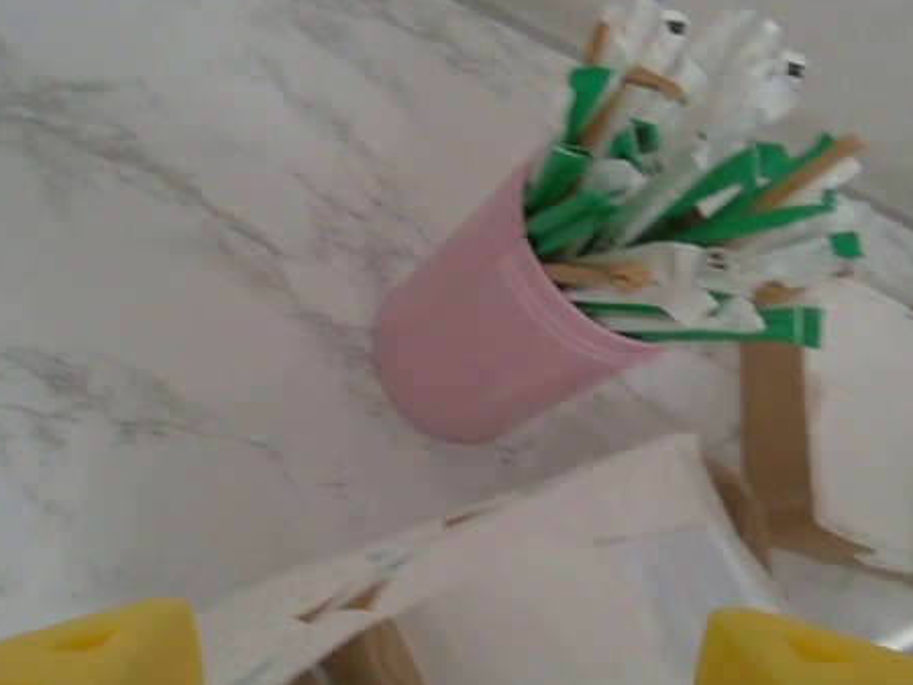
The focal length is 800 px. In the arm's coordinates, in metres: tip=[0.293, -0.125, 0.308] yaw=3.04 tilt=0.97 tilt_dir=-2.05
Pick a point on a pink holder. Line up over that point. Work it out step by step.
Pink holder: pixel (479, 341)
Where the gripper would land: (293, 664)
Offset right in the image ≈ 0.118 m
Offset up in the image ≈ 0.147 m
Image right, in the arm's axes = (cos(yaw), sin(yaw)) = (cos(3.04), sin(3.04)) = (-0.995, 0.101)
Image up, in the arm's axes = (-sin(yaw), cos(yaw)) = (-0.101, -0.995)
Move = offset right × image right + offset up × image up = 0.118 × (-0.995, 0.101) + 0.147 × (-0.101, -0.995) = (-0.132, -0.134) m
Goal = tip + move = (0.293, -0.125) + (-0.132, -0.134) = (0.161, -0.259) m
Length of the move = √((-0.132)² + (-0.134)²) = 0.188 m
Already lined up (within 0.02 m)? 0.188 ≥ 0.02, so no
